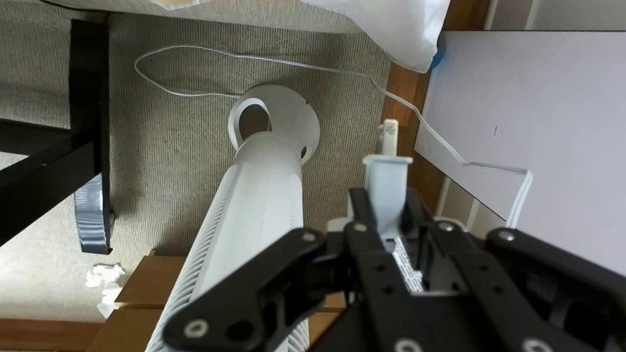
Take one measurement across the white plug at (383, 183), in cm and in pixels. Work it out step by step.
Actual span ~ 1.8 cm
Endpoints: (364, 180), (406, 188)
Span in the image = sqrt((406 - 364)**2 + (188 - 180)**2) = 43 px
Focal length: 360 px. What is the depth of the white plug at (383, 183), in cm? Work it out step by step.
Depth = focal length * actual span / span in the image = 360 * 1.8 / 43 = 15.1 cm
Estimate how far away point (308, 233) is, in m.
0.121
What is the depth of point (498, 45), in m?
0.732
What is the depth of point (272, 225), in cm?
42.8
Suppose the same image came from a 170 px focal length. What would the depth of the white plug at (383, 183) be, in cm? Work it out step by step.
Depth = focal length * actual span / span in the image = 170 * 1.8 / 43 = 7.1 cm
